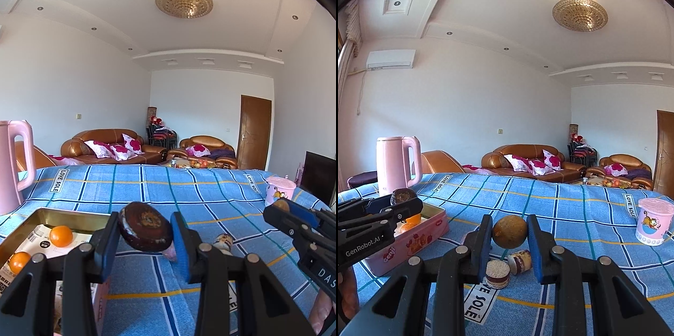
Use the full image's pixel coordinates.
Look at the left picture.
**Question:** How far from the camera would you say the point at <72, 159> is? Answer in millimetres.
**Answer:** 1420 millimetres

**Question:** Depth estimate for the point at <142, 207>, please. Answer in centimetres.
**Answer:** 11.1 centimetres

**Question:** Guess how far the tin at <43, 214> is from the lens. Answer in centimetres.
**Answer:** 21.9 centimetres

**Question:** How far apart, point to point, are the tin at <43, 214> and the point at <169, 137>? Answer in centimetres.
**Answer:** 392.5 centimetres

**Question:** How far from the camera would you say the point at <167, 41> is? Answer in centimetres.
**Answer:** 272.9 centimetres

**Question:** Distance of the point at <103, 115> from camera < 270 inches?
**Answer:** Yes

